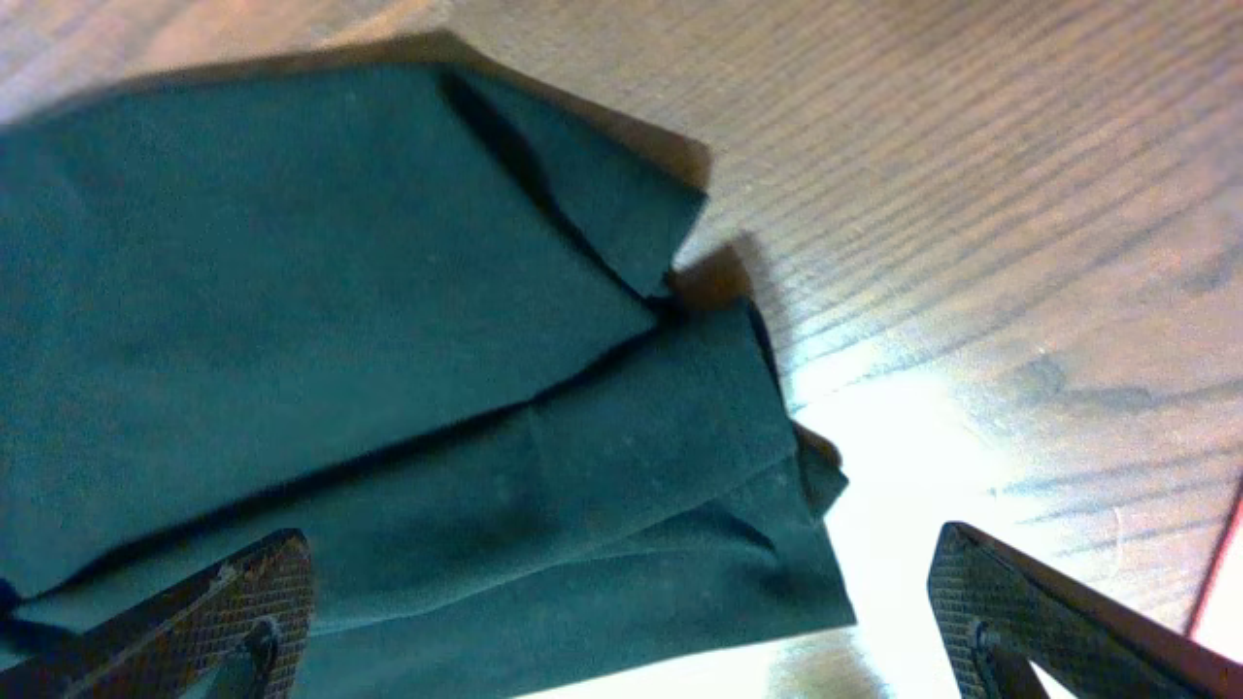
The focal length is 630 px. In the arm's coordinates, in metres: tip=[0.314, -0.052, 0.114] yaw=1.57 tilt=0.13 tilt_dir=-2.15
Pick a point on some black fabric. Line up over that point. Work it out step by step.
Black fabric: pixel (352, 342)
Going straight down, the gripper lands at: (655, 343)
Gap right in the image: about -0.110 m
Gap up in the image: about -0.011 m
Image right, in the arm's axes = (cos(yaw), sin(yaw)) = (cos(1.57), sin(1.57)) = (0.001, 1.000)
Image up, in the arm's axes = (-sin(yaw), cos(yaw)) = (-1.000, 0.001)
Move = gap right * image right + gap up * image up = -0.110 * (0.001, 1.000) + (-0.011) * (-1.000, 0.001) = (0.011, -0.110) m
Target = tip + move = (0.314, -0.052) + (0.011, -0.110) = (0.325, -0.162) m
Distance to move = sqrt(0.011^2 + (-0.110)^2) = 0.111 m
Lined up to begin with (within 0.02 m)? 0.111 >= 0.02, so no
